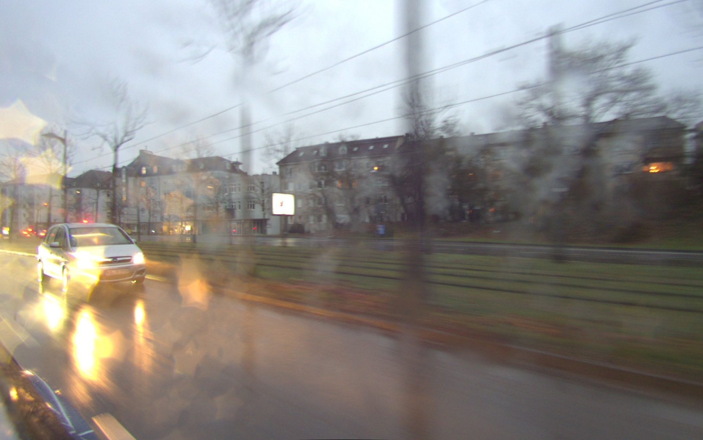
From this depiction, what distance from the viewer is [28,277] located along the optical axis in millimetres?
11290

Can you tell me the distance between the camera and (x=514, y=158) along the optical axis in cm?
2606

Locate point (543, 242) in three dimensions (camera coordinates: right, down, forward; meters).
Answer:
(13.08, 1.51, 24.14)

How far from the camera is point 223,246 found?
27.2 metres

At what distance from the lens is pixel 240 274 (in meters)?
9.41

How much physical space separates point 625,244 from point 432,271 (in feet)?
53.9

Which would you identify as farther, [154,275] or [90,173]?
[90,173]

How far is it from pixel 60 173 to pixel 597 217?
33814 mm

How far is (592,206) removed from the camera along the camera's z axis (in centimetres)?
2426

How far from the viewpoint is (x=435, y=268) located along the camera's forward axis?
11.4 m

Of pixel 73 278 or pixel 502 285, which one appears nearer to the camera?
pixel 502 285

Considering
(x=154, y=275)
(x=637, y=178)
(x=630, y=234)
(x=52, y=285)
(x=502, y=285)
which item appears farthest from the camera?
(x=637, y=178)

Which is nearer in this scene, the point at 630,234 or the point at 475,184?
the point at 630,234

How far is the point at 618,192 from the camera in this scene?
25.3 m

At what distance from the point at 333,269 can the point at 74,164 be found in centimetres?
1998

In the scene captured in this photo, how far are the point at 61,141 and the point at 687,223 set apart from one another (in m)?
33.9

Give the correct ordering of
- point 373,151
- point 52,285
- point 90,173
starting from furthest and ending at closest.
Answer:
point 373,151, point 90,173, point 52,285

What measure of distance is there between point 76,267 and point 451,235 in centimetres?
2763

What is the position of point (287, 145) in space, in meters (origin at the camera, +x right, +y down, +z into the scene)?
(-3.67, -4.42, 22.81)

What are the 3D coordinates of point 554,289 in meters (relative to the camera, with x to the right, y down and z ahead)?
(4.27, 1.40, 7.48)

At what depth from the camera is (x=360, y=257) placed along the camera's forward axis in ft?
52.4

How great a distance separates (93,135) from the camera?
1557 centimetres

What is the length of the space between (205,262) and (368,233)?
23456 millimetres
